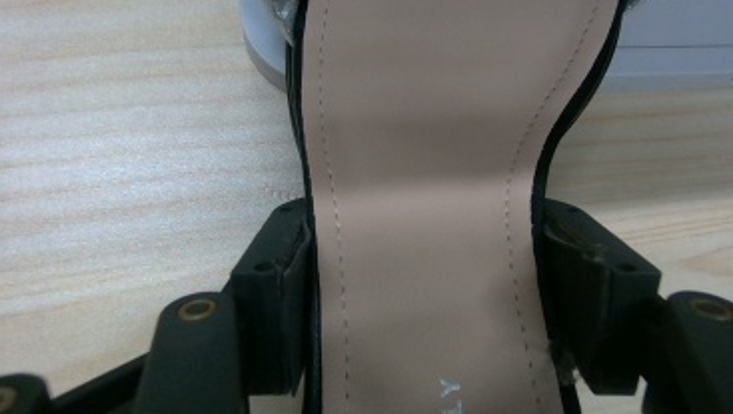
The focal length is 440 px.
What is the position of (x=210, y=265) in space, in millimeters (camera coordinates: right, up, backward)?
(-42, -16, -119)

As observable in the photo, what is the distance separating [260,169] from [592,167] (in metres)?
0.104

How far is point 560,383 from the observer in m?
0.079

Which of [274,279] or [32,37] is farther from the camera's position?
[32,37]

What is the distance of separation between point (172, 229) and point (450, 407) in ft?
0.276

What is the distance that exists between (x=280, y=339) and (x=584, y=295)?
0.169ft

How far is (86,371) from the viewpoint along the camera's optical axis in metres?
0.113

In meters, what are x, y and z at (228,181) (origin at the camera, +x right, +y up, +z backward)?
(-0.038, 0.007, -0.122)

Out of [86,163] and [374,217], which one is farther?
[86,163]

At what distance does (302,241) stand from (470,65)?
0.152 ft

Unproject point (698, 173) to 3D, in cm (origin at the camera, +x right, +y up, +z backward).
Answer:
(11.4, 1.2, -14.1)

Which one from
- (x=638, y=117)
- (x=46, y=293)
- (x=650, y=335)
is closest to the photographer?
(x=650, y=335)

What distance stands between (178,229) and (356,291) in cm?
6.1

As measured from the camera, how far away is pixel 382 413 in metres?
0.080

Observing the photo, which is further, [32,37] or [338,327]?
[32,37]

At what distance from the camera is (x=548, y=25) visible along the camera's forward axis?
8.0cm

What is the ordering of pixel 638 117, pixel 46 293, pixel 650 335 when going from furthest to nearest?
pixel 638 117 > pixel 46 293 > pixel 650 335

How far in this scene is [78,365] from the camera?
113 millimetres

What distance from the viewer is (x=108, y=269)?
0.116m

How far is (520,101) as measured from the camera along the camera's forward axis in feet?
0.268

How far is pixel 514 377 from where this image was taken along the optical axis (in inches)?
3.12

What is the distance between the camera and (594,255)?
71 millimetres

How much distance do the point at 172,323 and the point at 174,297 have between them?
57 millimetres
